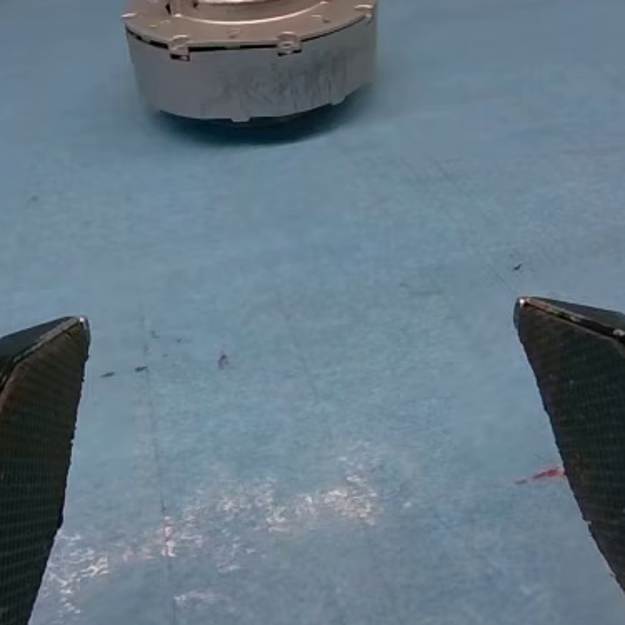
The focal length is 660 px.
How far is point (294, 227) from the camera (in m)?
0.22
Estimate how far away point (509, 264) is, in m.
0.19
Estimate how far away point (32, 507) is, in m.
0.08
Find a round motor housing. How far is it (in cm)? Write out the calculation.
Pixel: (267, 37)
Endpoints: (130, 54), (376, 26)
Size in the image = √((376 - 130)² + (54 - 26)²) = 248 px
True size ≈ 9.9 cm
Depth = focal length × true size / size in the image = 660 × 9.9 / 248 = 26.3 cm
